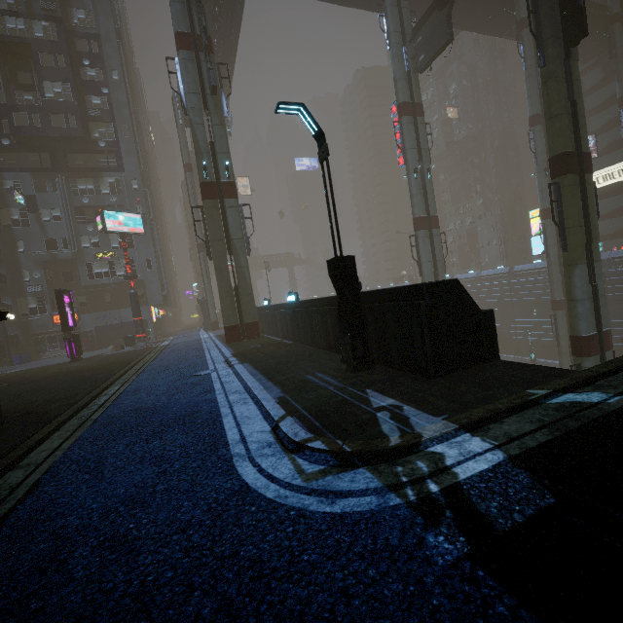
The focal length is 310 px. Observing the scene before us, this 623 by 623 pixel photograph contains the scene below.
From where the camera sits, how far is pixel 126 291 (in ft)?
122

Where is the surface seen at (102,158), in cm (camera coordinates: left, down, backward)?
(2334, -1713, -3481)

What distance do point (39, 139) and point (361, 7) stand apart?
34664mm

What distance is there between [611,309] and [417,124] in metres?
33.5

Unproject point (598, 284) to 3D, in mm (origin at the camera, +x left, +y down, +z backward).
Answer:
(-14502, -1354, -15758)

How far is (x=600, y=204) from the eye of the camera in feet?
150

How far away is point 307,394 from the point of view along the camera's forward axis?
22.2ft

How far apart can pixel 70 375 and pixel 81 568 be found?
657 inches

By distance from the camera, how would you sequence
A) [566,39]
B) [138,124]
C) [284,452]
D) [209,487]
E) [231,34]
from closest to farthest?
[209,487], [284,452], [566,39], [231,34], [138,124]

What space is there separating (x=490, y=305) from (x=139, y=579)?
194ft

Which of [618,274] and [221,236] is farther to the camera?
[618,274]

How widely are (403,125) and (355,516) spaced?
28216 mm

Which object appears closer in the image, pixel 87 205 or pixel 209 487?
pixel 209 487

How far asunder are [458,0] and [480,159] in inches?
1555

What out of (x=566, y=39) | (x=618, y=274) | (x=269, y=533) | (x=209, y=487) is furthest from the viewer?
(x=618, y=274)

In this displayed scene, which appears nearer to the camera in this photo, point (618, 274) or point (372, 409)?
point (372, 409)

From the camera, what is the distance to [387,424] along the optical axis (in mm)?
4691

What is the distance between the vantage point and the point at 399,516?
2.81 meters

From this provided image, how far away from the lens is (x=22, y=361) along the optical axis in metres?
29.6

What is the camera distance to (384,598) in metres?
2.10

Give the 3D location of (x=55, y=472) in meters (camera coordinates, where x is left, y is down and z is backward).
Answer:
(3.97, 2.50, -4.84)

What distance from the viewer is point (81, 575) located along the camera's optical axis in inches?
106

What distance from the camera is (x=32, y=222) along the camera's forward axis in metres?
31.8
